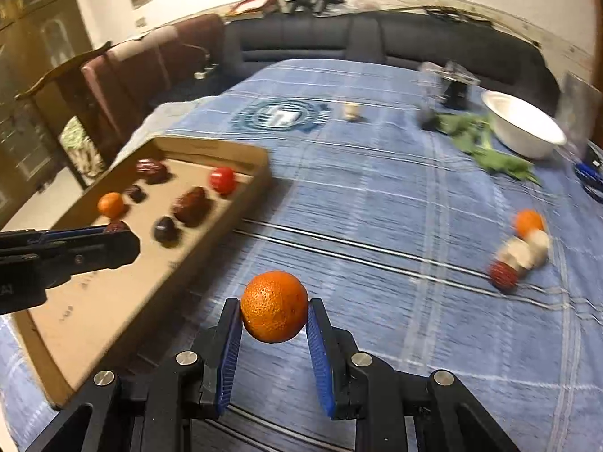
* **depth at the tray at pixel (61, 358):** 180 mm
* **the orange at pixel (274, 307) width (real):** 29 mm
* **depth reading for the red fruit at pixel (502, 275):** 156 mm
* **the blue checked tablecloth at pixel (408, 227) distance to camera:** 221 mm
